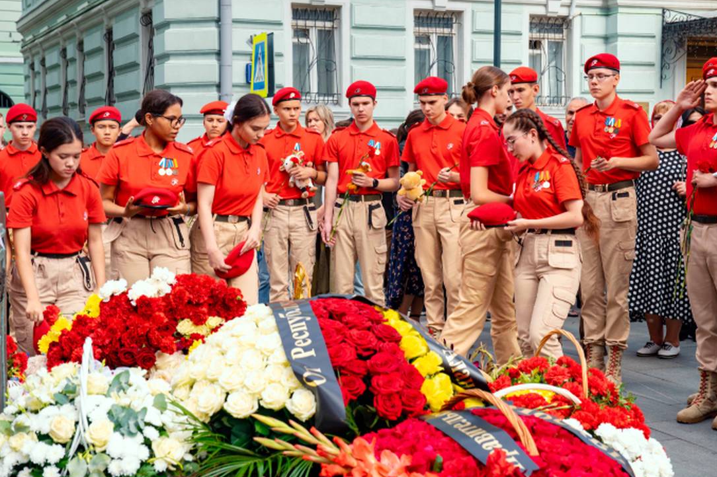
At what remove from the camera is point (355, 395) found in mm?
2607

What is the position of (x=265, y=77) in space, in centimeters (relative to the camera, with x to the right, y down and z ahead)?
(-125, -217, 1369)

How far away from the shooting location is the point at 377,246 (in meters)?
10.1

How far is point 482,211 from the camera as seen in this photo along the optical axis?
661 cm

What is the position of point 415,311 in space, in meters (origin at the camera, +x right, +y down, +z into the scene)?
(0.62, 0.79, 10.90)

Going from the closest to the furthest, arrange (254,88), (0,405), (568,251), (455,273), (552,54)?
(0,405) < (568,251) < (455,273) < (254,88) < (552,54)

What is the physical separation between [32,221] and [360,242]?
428cm

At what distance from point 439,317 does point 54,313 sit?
531cm

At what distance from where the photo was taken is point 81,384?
283 cm

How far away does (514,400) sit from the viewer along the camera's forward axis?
3.00 metres

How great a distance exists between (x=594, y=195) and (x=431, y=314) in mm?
2381

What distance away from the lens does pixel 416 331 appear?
9.54 feet

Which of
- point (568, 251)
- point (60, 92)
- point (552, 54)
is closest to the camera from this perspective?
point (568, 251)

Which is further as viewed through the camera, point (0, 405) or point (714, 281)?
point (714, 281)

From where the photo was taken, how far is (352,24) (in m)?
17.4

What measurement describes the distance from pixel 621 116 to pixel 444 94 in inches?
96.6

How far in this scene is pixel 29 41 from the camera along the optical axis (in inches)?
1107

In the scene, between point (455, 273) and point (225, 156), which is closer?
point (225, 156)

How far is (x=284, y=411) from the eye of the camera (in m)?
2.65

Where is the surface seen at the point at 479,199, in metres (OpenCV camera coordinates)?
(0.84, -0.27, 7.04)

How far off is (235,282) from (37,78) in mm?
22359

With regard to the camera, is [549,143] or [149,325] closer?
[149,325]

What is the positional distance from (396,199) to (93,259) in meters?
4.09
